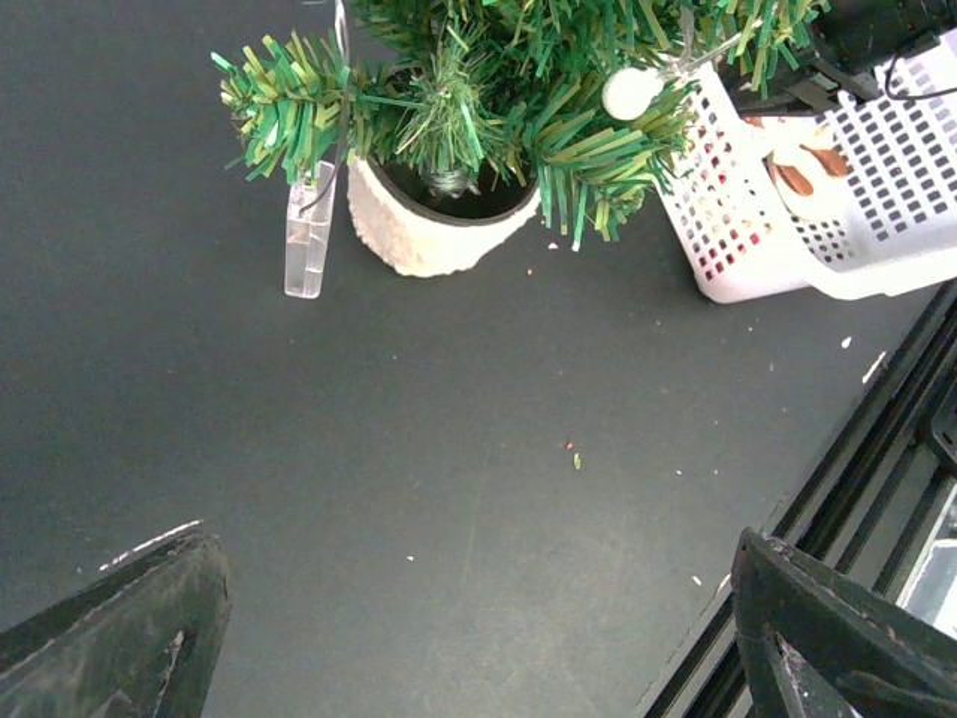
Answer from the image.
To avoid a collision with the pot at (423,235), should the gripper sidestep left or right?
right

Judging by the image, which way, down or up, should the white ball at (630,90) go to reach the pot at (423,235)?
down

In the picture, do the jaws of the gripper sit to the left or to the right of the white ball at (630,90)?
left

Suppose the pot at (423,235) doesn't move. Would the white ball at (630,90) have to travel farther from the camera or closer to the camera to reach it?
farther

